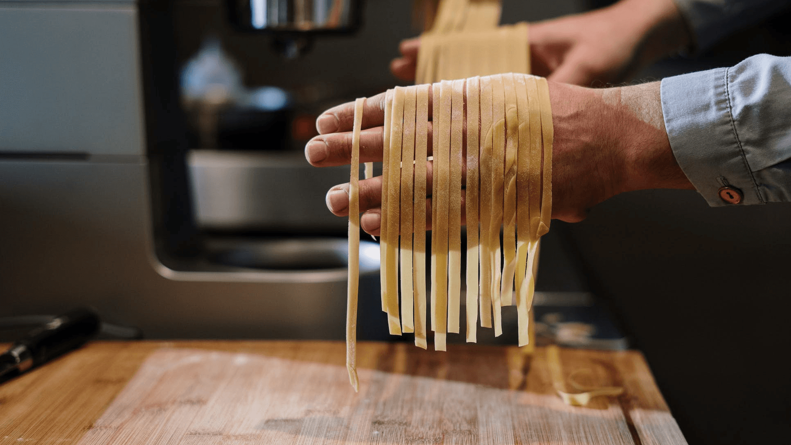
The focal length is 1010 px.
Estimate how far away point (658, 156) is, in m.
0.614
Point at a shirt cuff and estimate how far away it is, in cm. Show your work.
Location: (708, 137)
Edge pixels: (684, 75), (734, 202)
Apparent size = √((734 - 684)² + (202 - 75)²) = 136 px
True size ≈ 8.2 cm
Distance = focal length × true size / apparent size = 1010 × 8.2 / 136 = 60.9 cm
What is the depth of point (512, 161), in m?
0.611
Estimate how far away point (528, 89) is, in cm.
61.6
